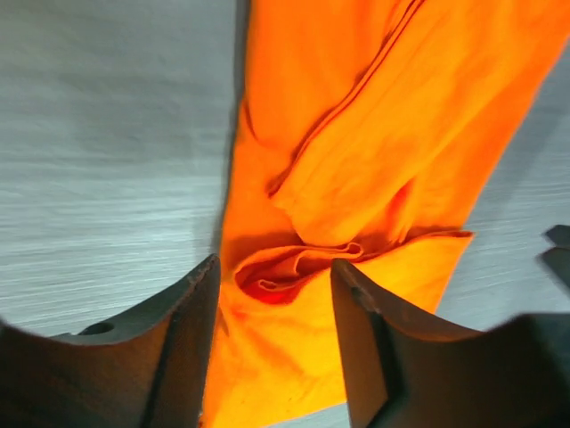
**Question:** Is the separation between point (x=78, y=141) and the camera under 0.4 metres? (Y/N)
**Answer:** Y

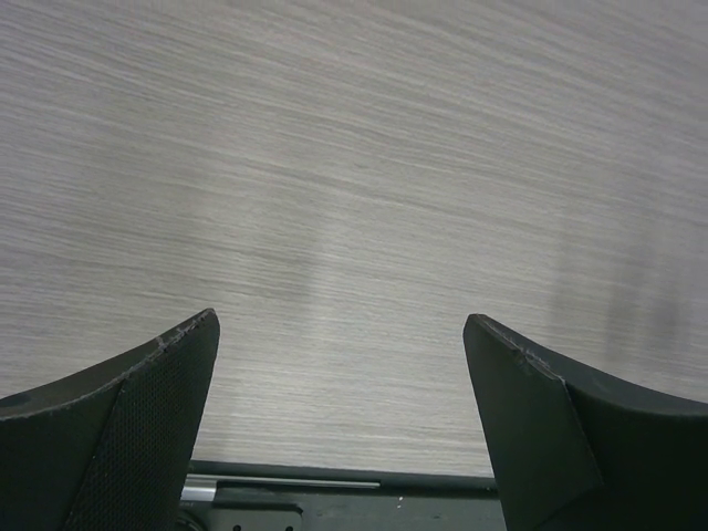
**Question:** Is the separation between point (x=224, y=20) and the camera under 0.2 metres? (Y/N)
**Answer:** N

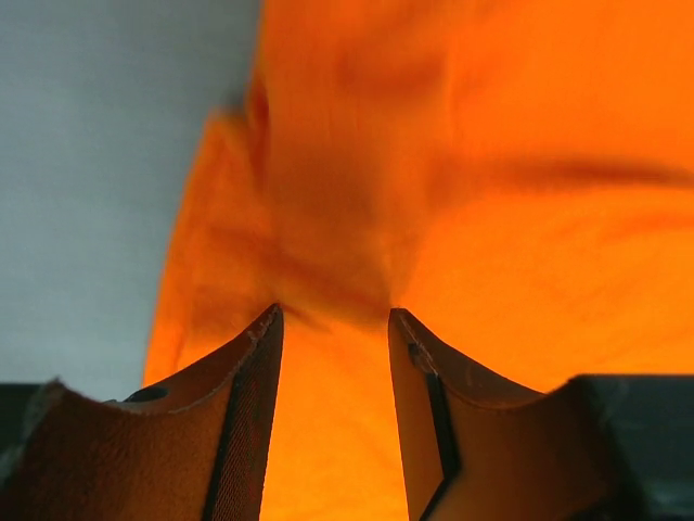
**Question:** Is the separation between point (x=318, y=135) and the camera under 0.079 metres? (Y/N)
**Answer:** N

